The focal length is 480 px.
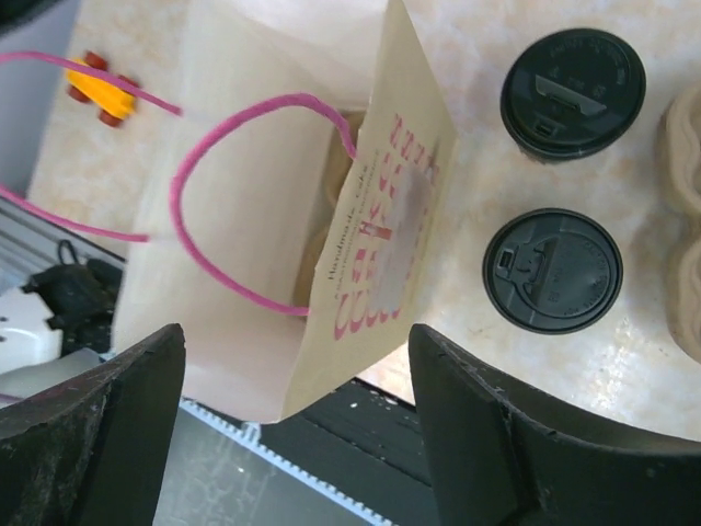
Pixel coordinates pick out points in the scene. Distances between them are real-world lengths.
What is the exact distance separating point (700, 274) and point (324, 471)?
14.97 inches

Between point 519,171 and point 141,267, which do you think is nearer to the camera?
point 141,267

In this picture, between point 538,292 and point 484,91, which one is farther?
point 484,91

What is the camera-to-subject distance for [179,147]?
25.7cm

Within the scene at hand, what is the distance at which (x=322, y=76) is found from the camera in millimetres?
354

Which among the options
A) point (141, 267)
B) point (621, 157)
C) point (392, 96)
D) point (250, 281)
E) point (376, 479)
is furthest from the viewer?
point (376, 479)

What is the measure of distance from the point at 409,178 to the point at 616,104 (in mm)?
145

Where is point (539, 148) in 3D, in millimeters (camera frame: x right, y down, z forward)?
(133, -81, 347)

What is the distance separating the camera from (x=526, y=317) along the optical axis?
0.342 meters

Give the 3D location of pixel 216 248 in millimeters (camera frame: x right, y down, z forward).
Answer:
(-91, -10, 314)

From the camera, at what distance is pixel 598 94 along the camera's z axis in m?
0.330

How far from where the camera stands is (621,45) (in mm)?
327

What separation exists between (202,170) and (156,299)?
8.2cm

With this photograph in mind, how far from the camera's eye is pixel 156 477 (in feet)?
0.376

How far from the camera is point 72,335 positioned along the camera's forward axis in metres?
0.441

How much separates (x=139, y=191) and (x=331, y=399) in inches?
13.75

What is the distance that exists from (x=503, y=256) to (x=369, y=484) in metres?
0.289

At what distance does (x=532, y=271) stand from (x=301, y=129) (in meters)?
0.212

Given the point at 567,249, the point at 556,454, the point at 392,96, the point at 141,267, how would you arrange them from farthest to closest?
the point at 567,249
the point at 141,267
the point at 392,96
the point at 556,454

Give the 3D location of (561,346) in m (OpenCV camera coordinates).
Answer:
(0.190, 0.076, 0.446)

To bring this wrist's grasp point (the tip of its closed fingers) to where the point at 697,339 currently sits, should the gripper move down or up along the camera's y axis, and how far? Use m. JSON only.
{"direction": "down", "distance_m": 0.033}

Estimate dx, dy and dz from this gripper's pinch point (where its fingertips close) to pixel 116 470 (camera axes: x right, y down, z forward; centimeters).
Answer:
(-2.9, 2.0, -5.9)

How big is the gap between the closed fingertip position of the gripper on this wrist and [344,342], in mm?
137

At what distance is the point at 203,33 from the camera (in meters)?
0.248

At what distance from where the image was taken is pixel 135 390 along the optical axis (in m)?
0.098

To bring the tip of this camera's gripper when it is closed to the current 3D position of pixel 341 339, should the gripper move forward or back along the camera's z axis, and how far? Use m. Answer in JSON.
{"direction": "forward", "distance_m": 0.126}

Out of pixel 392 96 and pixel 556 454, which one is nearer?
pixel 556 454
